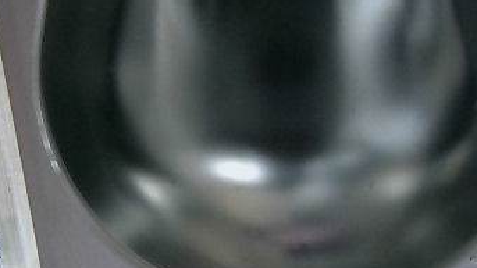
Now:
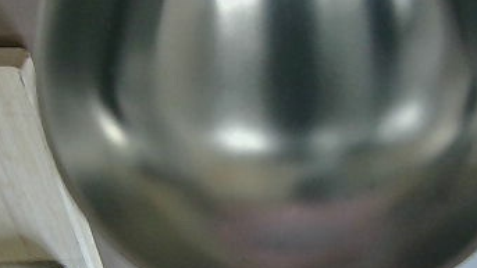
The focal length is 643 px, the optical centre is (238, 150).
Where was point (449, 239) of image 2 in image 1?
on the gripper
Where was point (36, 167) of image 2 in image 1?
out of view
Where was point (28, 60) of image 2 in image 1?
out of view
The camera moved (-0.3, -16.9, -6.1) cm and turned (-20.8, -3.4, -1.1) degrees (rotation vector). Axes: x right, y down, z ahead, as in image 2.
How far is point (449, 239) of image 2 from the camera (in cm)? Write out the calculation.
In image 1: it moves with the camera, so can't triangulate
Depth by eye ≈ 12.7 cm
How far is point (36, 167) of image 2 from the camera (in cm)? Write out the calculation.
In image 1: out of view, so can't triangulate
Depth by eye ≈ 35.9 cm
